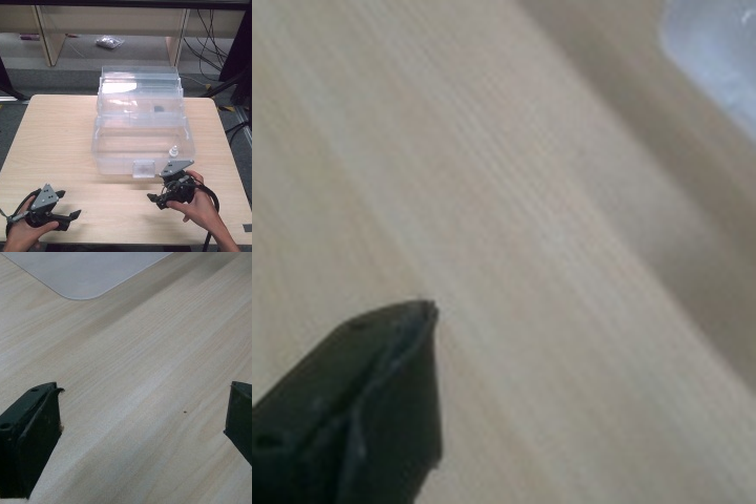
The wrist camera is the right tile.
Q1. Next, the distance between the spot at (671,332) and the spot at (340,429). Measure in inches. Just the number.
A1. 4.5

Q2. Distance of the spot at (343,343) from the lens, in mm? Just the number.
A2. 89

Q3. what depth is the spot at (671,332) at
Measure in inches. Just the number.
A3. 6.8

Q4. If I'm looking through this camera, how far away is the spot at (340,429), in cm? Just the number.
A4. 7.3

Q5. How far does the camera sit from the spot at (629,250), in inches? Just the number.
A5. 7.3

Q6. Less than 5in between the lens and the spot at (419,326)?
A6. Yep

